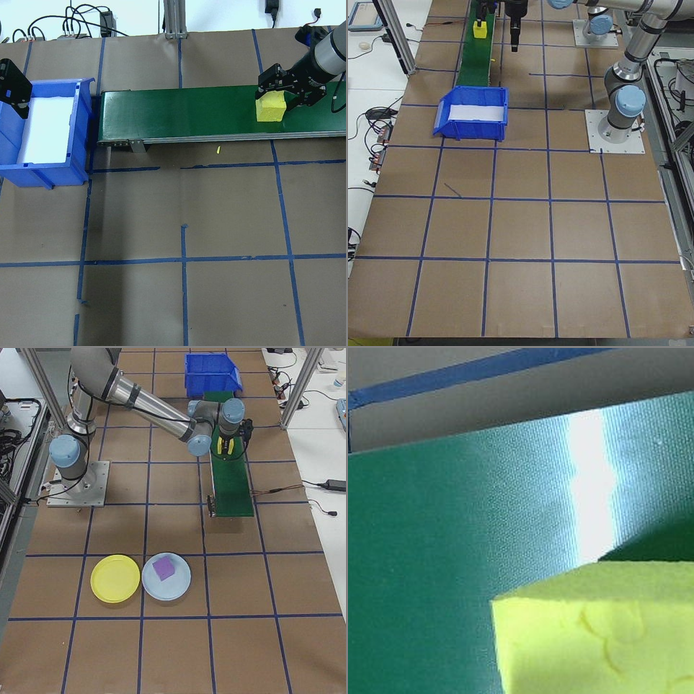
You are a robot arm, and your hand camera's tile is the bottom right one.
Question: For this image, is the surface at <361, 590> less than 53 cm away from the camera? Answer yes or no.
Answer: Yes.

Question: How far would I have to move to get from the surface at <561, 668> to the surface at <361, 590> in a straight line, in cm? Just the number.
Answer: 14

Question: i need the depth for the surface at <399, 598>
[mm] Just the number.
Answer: 243

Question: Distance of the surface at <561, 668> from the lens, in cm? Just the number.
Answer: 14

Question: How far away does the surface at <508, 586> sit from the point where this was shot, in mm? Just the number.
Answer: 214

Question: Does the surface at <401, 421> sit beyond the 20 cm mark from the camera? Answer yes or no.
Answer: Yes.

